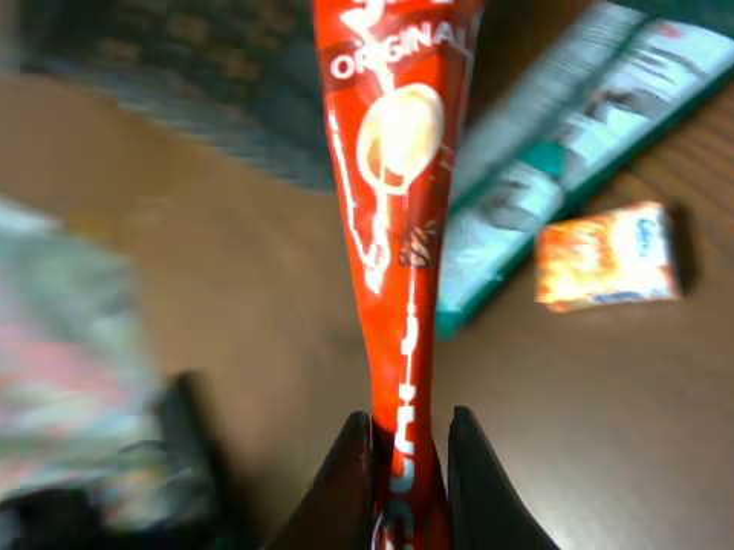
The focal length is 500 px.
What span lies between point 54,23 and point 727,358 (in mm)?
399

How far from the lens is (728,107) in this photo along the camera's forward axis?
0.285 meters

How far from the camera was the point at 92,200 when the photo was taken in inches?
30.85

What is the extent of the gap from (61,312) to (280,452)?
0.615 m

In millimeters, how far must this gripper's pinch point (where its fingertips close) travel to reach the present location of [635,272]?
219

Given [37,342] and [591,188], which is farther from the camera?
[37,342]

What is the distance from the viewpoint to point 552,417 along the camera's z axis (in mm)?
292

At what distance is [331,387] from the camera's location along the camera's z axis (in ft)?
1.368

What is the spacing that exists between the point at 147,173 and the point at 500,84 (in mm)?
593

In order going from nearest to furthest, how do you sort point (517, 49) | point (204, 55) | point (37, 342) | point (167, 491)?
1. point (204, 55)
2. point (517, 49)
3. point (167, 491)
4. point (37, 342)

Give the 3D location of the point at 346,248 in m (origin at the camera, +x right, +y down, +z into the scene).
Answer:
(-0.018, -0.025, 0.464)

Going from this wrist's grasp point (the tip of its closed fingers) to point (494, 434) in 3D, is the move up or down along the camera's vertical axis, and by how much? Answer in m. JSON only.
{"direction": "down", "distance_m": 0.068}

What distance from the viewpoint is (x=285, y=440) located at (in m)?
0.430

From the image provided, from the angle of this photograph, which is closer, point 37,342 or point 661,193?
point 661,193

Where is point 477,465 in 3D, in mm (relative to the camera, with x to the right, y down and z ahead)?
(14, 24, 63)

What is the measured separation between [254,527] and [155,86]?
345mm

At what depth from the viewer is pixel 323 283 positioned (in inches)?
18.47

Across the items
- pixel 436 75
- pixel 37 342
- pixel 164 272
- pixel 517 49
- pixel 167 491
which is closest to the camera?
pixel 436 75

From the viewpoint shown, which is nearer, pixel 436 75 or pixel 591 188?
pixel 436 75

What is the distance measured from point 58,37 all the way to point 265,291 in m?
0.287

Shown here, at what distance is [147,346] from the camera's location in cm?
64.0

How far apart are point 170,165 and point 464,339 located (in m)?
0.613

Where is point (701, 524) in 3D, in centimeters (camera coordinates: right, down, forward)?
(16.4, 12.3, 22.9)

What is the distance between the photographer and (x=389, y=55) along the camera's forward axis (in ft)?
0.244

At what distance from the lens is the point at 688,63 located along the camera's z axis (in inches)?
11.07

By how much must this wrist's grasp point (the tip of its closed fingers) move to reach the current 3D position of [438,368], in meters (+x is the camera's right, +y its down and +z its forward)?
(0.044, 0.034, 0.262)

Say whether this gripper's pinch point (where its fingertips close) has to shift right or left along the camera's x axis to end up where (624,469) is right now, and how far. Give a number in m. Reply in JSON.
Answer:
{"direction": "right", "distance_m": 0.133}
